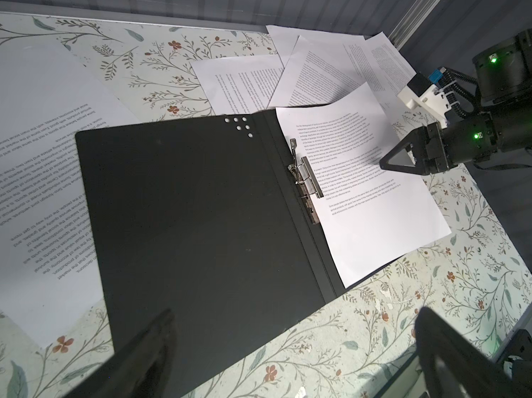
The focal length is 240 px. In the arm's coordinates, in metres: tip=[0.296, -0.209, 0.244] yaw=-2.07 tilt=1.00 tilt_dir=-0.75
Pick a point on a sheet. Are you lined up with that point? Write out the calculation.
Sheet: pixel (28, 96)
Where the gripper would land if lowered vertically: (222, 322)
Gap right in the picture ≈ -0.262 m
Gap up in the picture ≈ 0.231 m
Picture right, in the arm's axes = (cos(yaw), sin(yaw)) = (cos(-2.07), sin(-2.07)) = (-0.479, -0.878)
Picture up, in the arm's axes = (-sin(yaw), cos(yaw)) = (0.878, -0.479)
Move = gap right × picture right + gap up × picture up = -0.262 × (-0.479, -0.878) + 0.231 × (0.878, -0.479) = (0.328, 0.119) m
Goal = tip + move = (0.296, -0.209) + (0.328, 0.119) = (0.624, -0.090) m
Distance to move = √(0.328² + 0.119²) = 0.349 m
Lined up (within 0.02 m)? 0.349 ≥ 0.02, so no
